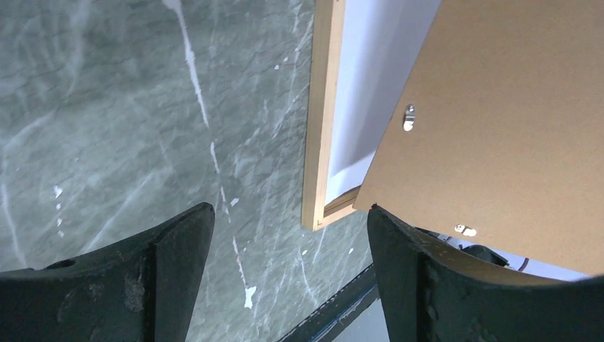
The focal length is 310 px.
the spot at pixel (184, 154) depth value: 0.228 meters.
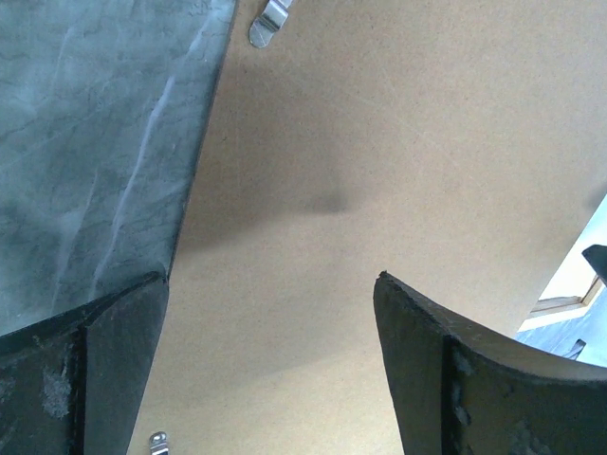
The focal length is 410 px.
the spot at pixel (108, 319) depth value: 0.100 meters.
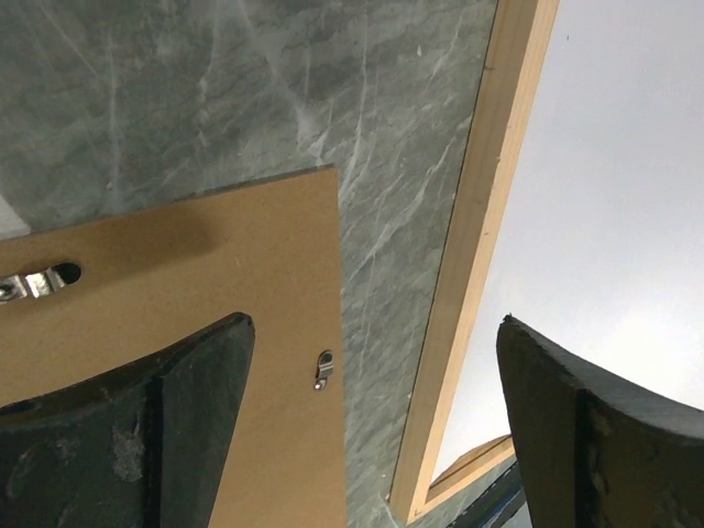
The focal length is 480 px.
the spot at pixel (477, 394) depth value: 0.337 meters.
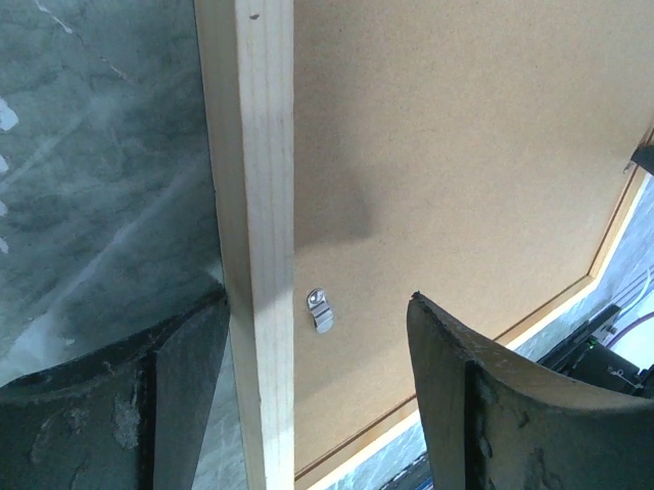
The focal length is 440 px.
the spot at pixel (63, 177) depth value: 0.104 meters.
